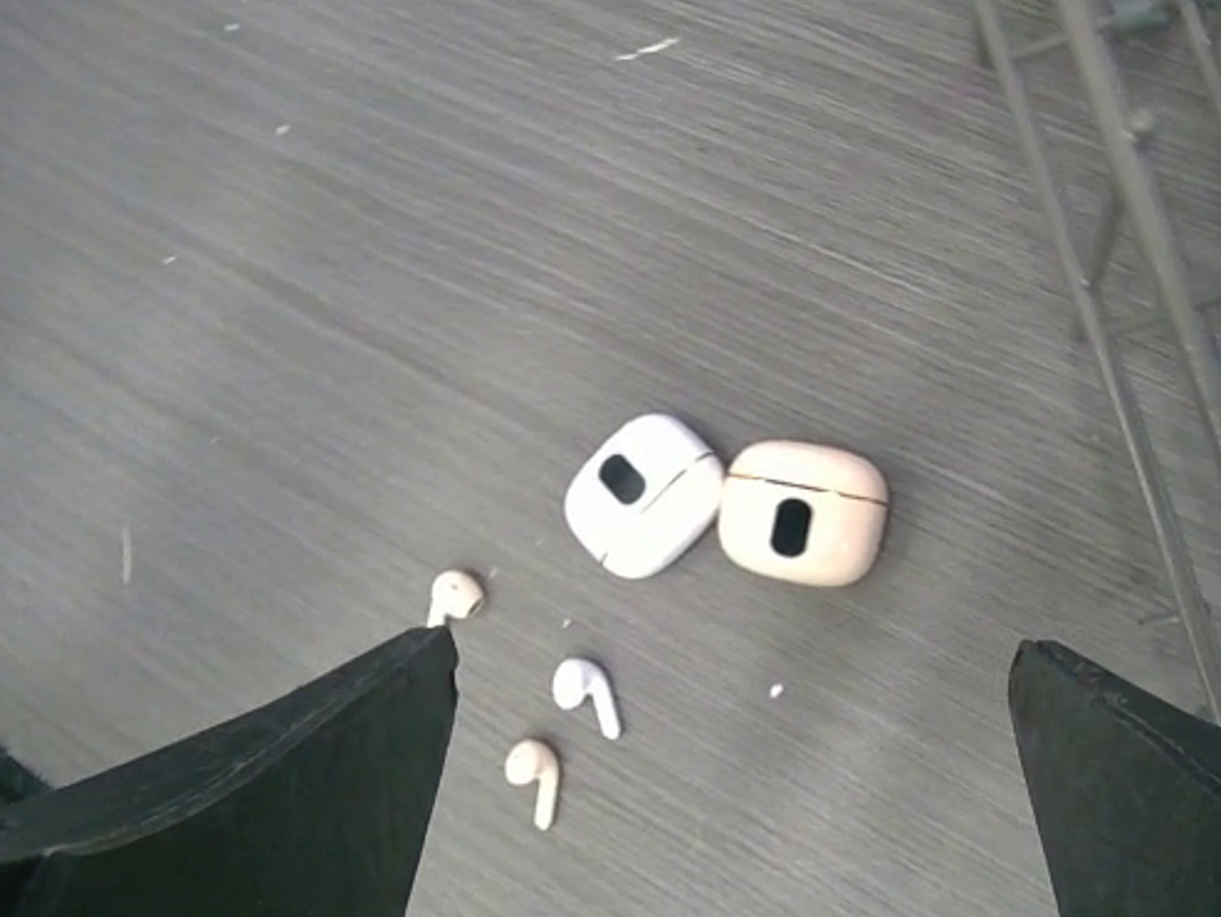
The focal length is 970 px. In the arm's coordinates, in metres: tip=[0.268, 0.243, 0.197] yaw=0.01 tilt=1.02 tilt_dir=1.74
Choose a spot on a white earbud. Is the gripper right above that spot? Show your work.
White earbud: at (579, 678)
Spot straight below the gripper: (873, 669)
Error right in the image ≈ -0.101 m
Error up in the image ≈ -0.004 m
Image right, in the arm's axes = (cos(yaw), sin(yaw)) = (cos(0.01), sin(0.01)) = (1.000, 0.010)
Image up, in the arm's axes = (-sin(yaw), cos(yaw)) = (-0.010, 1.000)
Move = error right · image right + error up · image up = -0.101 · (1.000, 0.010) + (-0.004) · (-0.010, 1.000) = (-0.101, -0.005) m
Goal = tip + move = (0.268, 0.243) + (-0.101, -0.005) = (0.167, 0.238) m
Distance to move = √((-0.101)² + (-0.005)²) = 0.101 m
Lined up (within 0.02 m)? 0.101 ≥ 0.02, so no
